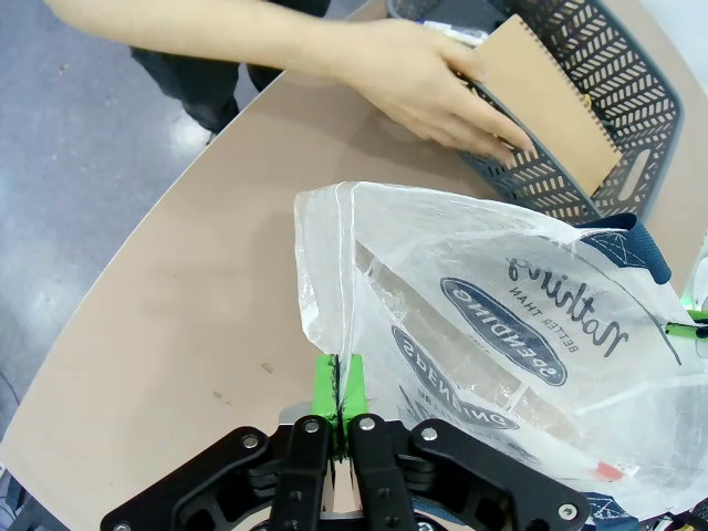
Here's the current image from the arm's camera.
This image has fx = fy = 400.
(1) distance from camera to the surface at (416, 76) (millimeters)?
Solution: 264 millimeters
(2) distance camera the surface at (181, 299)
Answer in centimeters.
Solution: 36.8 centimeters
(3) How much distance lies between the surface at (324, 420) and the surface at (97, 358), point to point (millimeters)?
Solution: 365 millimeters
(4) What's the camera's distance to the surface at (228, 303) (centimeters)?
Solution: 37.6 centimeters
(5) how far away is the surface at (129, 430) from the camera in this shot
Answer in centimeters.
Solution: 36.3 centimeters
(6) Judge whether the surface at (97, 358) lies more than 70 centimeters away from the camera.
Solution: No
